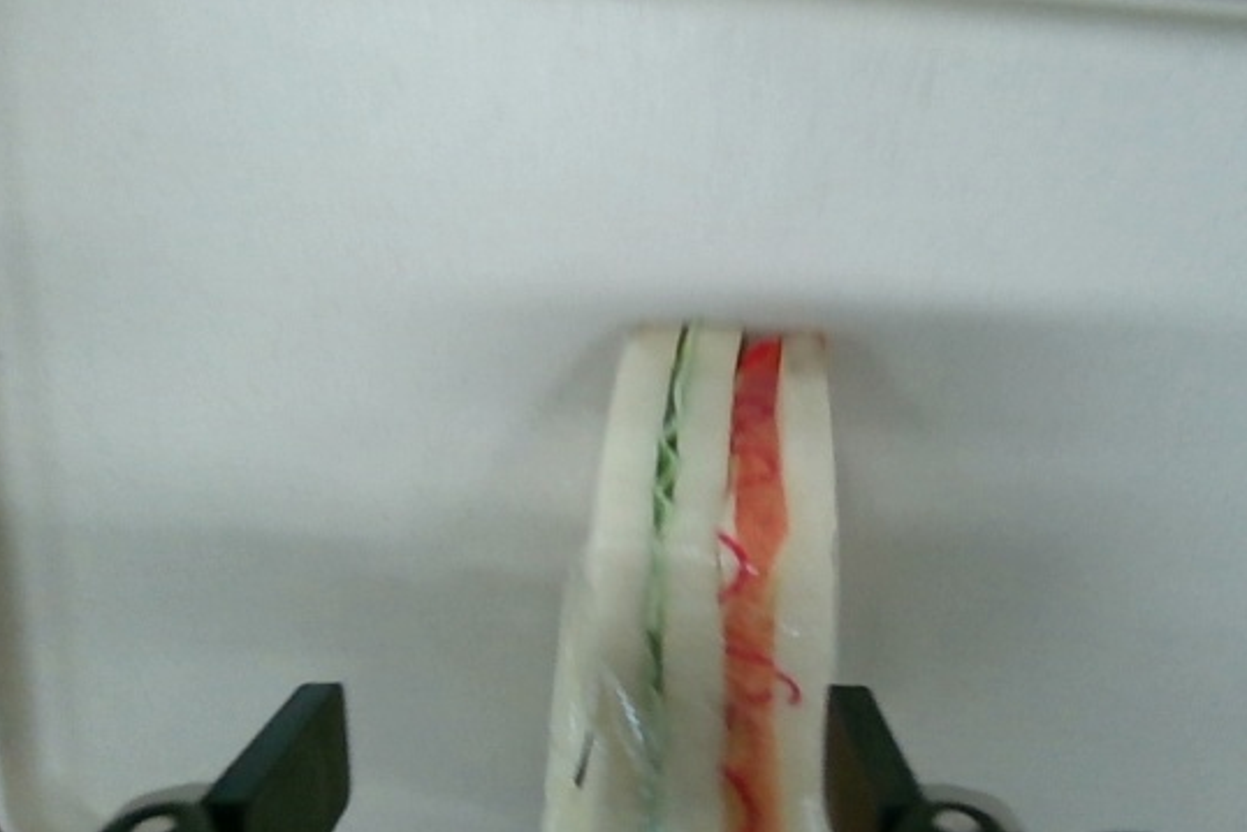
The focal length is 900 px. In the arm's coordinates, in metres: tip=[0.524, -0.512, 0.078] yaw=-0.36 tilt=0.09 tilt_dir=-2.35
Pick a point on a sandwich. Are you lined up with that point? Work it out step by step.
Sandwich: at (701, 636)
Where the gripper would land: (593, 705)
Gap right in the image ≈ 0.019 m
Gap up in the image ≈ 0.014 m
Image right, in the arm's axes = (cos(yaw), sin(yaw)) = (cos(-0.36), sin(-0.36)) = (0.936, -0.352)
Image up, in the arm's axes = (-sin(yaw), cos(yaw)) = (0.352, 0.936)
Move = gap right × image right + gap up × image up = 0.019 × (0.936, -0.352) + 0.014 × (0.352, 0.936) = (0.023, 0.006) m
Target = tip + move = (0.524, -0.512) + (0.023, 0.006) = (0.547, -0.506) m
Distance to move = √(0.023² + 0.006²) = 0.024 m
Lined up (within 0.02 m)? 0.024 ≥ 0.02, so no
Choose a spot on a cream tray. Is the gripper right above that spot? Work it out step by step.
Cream tray: at (260, 316)
Where the gripper would land: (593, 705)
Gap right in the image ≈ -0.088 m
Gap up in the image ≈ 0.062 m
Image right, in the arm's axes = (cos(yaw), sin(yaw)) = (cos(-0.36), sin(-0.36)) = (0.936, -0.352)
Image up, in the arm's axes = (-sin(yaw), cos(yaw)) = (0.352, 0.936)
Move = gap right × image right + gap up × image up = -0.088 × (0.936, -0.352) + 0.062 × (0.352, 0.936) = (-0.061, 0.089) m
Target = tip + move = (0.524, -0.512) + (-0.061, 0.089) = (0.463, -0.423) m
Distance to move = √((-0.061)² + 0.089²) = 0.108 m
Lined up (within 0.02 m)? 0.108 ≥ 0.02, so no
